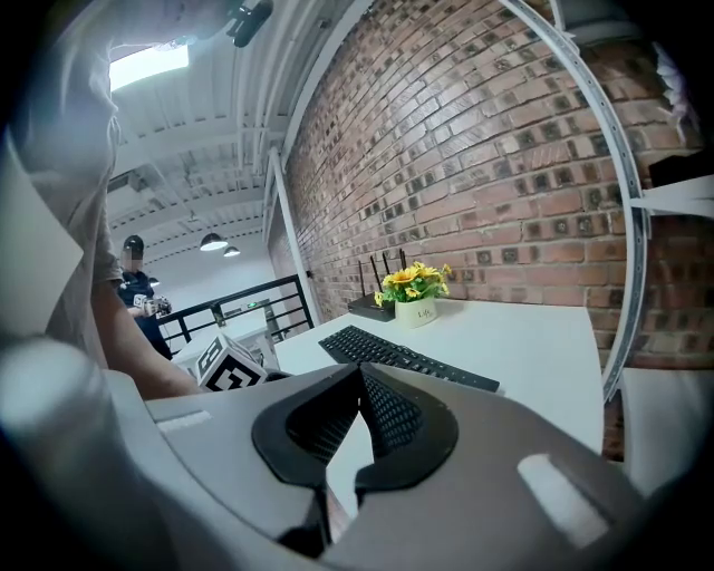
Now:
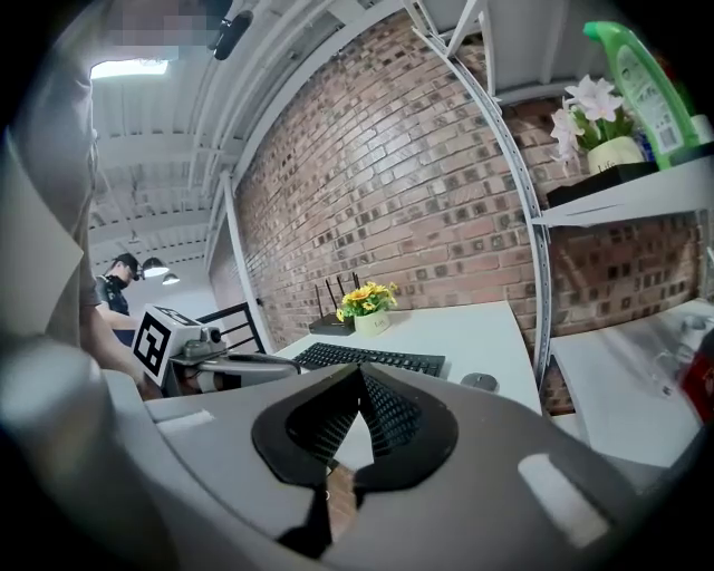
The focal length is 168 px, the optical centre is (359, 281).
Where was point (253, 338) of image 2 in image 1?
[302, 308]
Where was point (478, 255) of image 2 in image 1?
[559, 241]
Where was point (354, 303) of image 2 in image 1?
[396, 287]
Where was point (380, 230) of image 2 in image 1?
[436, 199]
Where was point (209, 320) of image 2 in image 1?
[261, 289]
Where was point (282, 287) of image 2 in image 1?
[330, 261]
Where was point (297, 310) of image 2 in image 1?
[343, 285]
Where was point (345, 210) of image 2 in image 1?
[393, 176]
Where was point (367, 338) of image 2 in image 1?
[405, 329]
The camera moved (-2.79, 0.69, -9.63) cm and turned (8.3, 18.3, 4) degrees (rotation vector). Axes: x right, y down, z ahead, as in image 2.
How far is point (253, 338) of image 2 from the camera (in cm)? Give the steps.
In image 1: (302, 308)
Lens distortion: too large to triangulate
Depth by eye ≈ 173.4 cm
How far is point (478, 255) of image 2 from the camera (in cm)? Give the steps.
In image 1: (559, 241)
Lens distortion: too large to triangulate
Depth by eye ≈ 51.6 cm
